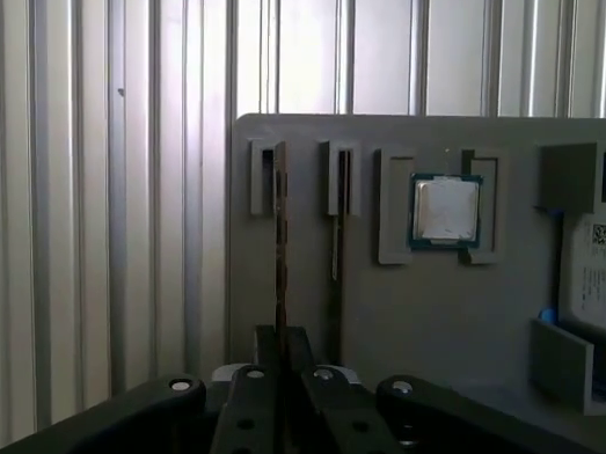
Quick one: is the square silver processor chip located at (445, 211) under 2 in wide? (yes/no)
yes
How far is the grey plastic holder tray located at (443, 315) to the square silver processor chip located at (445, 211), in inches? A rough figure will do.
2 in
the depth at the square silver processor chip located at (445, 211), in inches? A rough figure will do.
9 in
